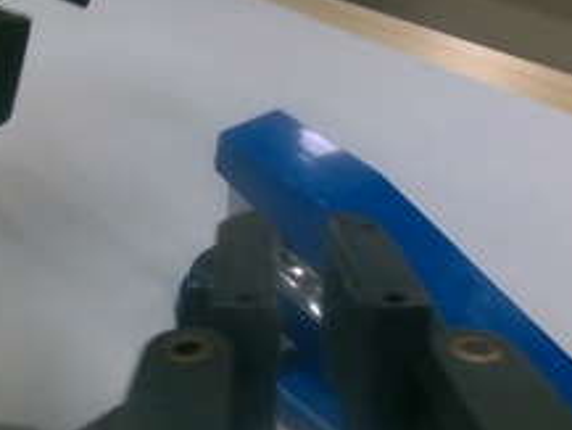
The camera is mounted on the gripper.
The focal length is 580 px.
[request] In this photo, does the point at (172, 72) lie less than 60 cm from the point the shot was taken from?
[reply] Yes
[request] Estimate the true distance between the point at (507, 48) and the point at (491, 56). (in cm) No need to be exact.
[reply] 106 cm
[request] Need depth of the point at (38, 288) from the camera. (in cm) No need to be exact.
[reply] 19 cm
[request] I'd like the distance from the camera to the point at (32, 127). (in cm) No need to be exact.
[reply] 27 cm
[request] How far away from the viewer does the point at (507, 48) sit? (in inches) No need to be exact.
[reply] 54 in
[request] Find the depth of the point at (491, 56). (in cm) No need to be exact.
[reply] 41 cm
